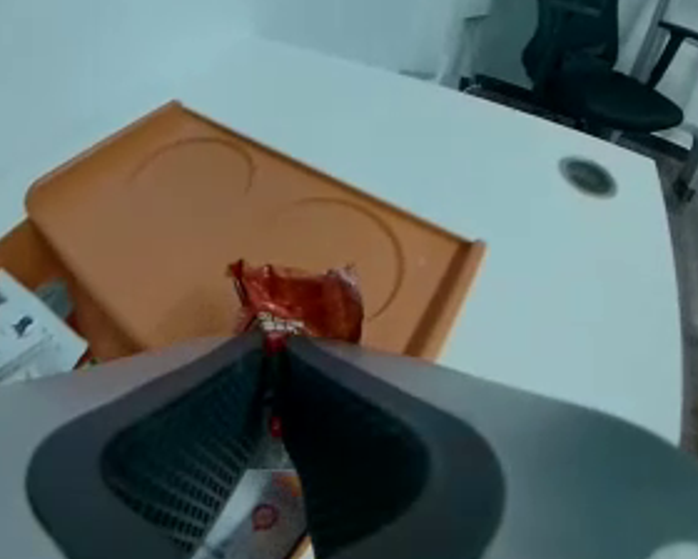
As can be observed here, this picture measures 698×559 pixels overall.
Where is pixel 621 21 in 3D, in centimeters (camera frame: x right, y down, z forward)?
(142.4, -112.2, 140.0)

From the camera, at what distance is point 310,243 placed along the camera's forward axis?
0.672 feet

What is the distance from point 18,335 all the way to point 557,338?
1.150 ft

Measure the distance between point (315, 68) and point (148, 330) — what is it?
1.429 feet

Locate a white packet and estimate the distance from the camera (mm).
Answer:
(6,333), 184 mm

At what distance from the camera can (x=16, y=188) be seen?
0.925 feet

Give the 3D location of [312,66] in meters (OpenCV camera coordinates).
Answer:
(-0.044, -0.293, 0.464)

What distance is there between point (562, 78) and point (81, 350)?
5.495 ft

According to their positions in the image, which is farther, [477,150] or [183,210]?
[477,150]

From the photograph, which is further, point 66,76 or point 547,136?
point 547,136

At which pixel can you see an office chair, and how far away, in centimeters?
(587, 31), 134.2 centimeters

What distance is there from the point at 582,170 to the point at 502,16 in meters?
1.79

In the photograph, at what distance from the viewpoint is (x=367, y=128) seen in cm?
39.0

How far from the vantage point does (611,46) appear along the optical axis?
139.4cm

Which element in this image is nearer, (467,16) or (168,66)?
(168,66)

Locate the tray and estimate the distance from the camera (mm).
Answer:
(165, 208), 205 mm

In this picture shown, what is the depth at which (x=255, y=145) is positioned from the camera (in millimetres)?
239

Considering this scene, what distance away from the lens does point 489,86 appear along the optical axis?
1938 mm

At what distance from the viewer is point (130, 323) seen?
166 mm

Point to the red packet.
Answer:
(292, 303)

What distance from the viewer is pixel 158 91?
0.40 m
